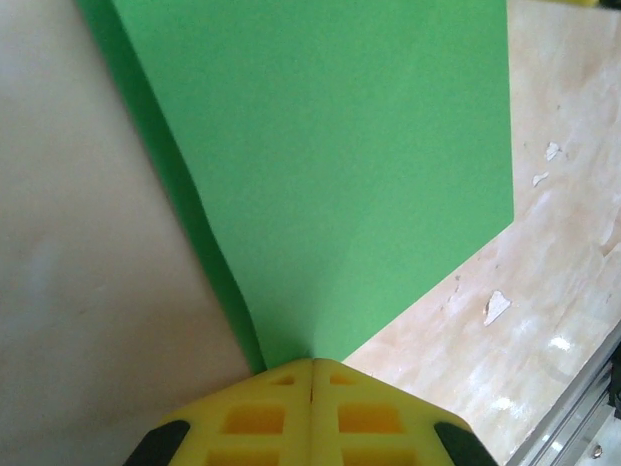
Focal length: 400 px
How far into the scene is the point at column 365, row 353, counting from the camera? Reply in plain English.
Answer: Estimated at 105 millimeters.
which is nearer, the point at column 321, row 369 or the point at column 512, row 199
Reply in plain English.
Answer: The point at column 321, row 369 is closer.
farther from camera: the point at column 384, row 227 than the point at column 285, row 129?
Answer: Yes
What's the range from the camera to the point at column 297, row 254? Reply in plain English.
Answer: Approximately 82 millimeters.
